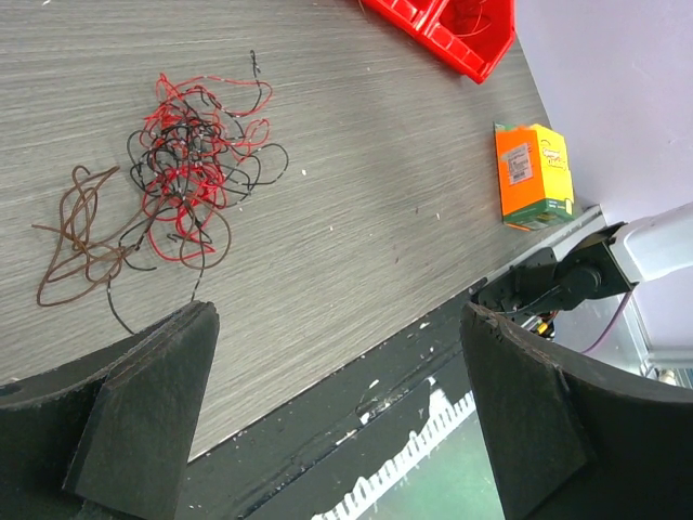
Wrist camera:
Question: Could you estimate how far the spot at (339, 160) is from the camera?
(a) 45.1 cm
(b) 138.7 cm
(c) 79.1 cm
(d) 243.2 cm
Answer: (a)

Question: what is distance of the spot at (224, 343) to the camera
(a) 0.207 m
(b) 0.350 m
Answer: (b)

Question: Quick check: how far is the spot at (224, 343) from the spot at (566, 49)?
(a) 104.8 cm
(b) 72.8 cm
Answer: (b)

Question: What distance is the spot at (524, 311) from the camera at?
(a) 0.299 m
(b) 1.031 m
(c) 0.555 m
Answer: (c)

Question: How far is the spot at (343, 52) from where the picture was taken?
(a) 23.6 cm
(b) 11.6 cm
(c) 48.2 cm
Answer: (c)

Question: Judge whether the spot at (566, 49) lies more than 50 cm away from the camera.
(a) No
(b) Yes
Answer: (b)

